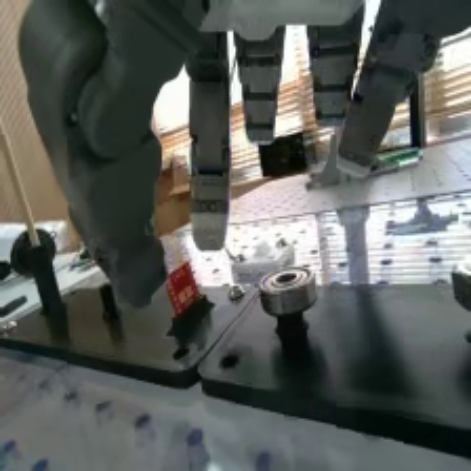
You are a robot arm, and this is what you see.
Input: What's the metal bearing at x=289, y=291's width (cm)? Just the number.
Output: 2
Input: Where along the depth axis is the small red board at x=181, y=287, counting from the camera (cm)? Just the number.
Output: 15
